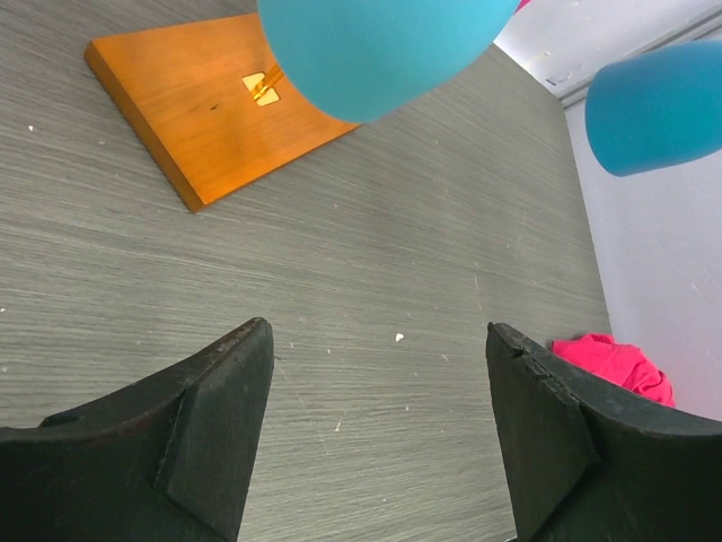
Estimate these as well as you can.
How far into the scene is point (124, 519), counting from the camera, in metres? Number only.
0.068
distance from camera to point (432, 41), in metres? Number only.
0.181
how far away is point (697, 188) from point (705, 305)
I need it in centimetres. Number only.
18.8
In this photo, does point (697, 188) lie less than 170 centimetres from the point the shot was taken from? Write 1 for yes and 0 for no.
1
